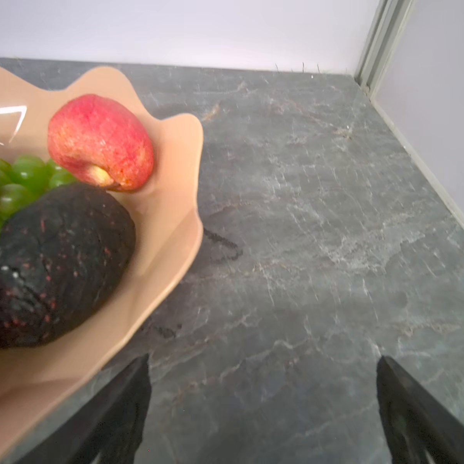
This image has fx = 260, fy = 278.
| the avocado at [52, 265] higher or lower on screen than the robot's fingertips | higher |
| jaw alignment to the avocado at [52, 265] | 90 millimetres left, 21 millimetres up |
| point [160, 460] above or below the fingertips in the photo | below |
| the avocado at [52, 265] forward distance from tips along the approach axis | 33 millimetres |
